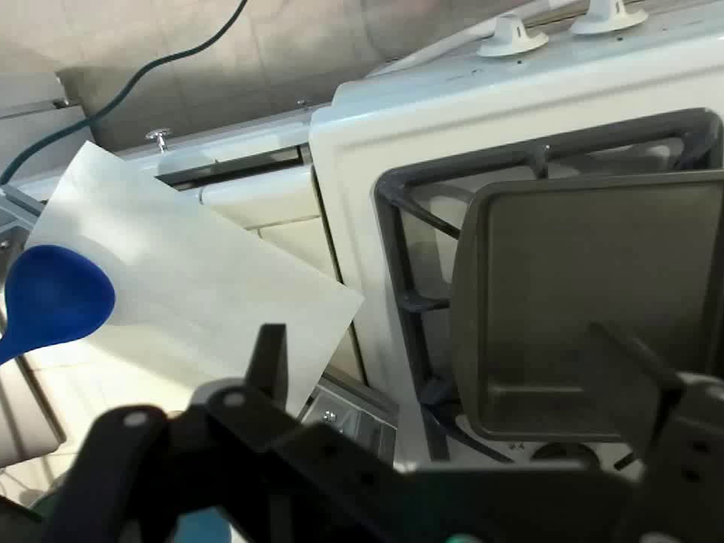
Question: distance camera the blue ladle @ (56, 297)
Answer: 44.3 cm

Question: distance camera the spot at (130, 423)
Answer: 10.2 cm

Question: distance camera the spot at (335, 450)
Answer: 9.1 cm

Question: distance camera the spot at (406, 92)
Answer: 47.1 cm

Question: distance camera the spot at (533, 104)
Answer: 42.4 cm

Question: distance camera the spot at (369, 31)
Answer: 127.1 cm

